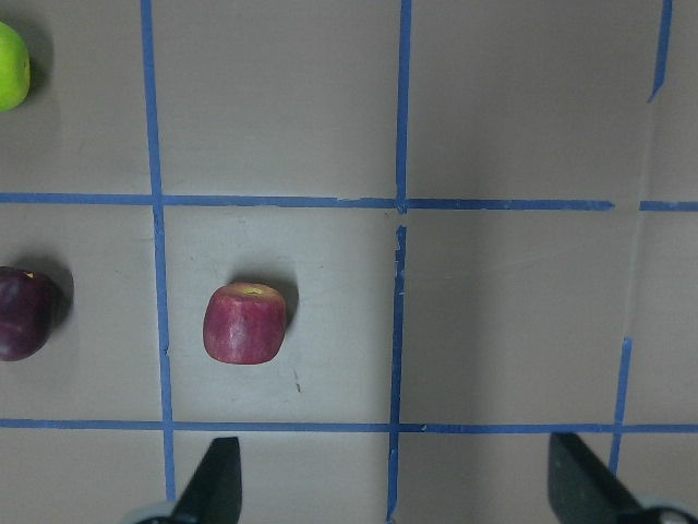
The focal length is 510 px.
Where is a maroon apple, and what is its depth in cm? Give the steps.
Pixel: (22, 313)
Edge pixels: (29, 271), (29, 355)
Apparent size = 355 - 271 = 84 px
Real size: about 8.0 cm
Distance = focal length * real size / apparent size = 510 * 8.0 / 84 = 48.6 cm
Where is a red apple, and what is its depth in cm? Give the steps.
Pixel: (247, 323)
Edge pixels: (204, 320), (286, 327)
Apparent size = sqrt((286 - 204)^2 + (327 - 320)^2) = 82 px
Real size: about 7.3 cm
Distance = focal length * real size / apparent size = 510 * 7.3 / 82 = 45.4 cm
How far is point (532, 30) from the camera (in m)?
0.465
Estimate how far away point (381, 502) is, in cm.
56.9
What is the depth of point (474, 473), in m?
0.562
